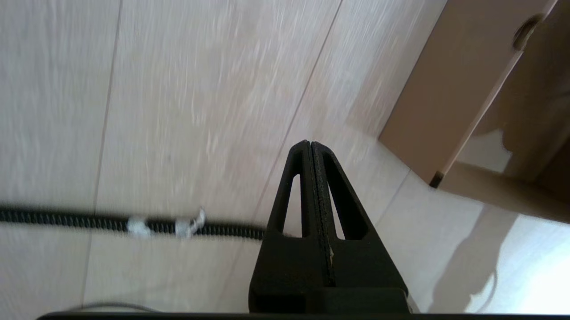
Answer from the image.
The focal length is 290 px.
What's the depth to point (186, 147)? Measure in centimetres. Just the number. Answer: 34.7
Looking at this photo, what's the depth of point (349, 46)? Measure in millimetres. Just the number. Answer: 329
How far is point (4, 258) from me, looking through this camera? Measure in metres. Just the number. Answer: 0.365
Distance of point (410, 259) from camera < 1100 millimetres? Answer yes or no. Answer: yes
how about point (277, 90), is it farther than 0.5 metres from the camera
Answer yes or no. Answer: no
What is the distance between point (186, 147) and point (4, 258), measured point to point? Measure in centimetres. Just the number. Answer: 28.0
